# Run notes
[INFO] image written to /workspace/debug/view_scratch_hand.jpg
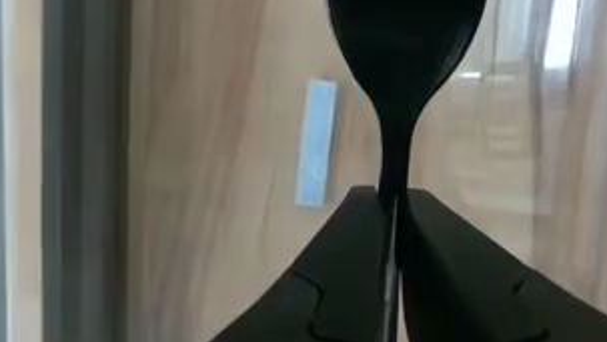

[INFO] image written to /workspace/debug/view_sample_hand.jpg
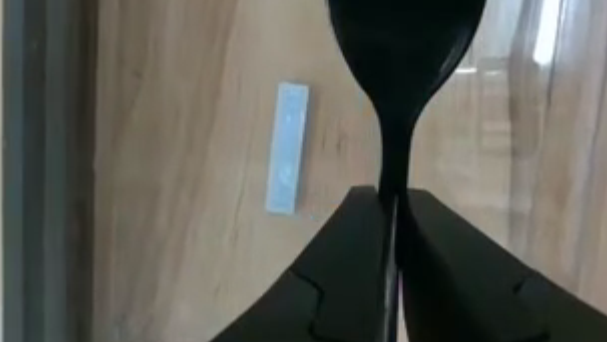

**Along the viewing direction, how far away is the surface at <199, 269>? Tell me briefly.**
The surface at <199, 269> sits about 0.211m away.

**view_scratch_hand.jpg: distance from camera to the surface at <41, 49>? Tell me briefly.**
Roughly 0.191m from the viewpoint.

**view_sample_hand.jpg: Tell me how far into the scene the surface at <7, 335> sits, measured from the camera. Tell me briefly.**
Maybe 0.204m.

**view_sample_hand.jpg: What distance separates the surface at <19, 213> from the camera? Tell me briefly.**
It's about 0.197m away.

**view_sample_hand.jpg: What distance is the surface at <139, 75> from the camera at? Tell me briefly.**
Depth: 0.198m.

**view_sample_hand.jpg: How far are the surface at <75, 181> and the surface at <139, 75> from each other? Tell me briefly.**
approx 0.038m

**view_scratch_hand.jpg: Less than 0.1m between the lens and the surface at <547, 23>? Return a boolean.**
false

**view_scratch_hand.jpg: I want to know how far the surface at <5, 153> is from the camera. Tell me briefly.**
Maybe 0.213m.

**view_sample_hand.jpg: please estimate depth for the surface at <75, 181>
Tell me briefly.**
It's about 0.203m away.

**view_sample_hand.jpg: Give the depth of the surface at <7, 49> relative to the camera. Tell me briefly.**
Approximately 0.186m.

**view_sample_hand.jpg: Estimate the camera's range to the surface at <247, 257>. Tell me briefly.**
0.209m or so.

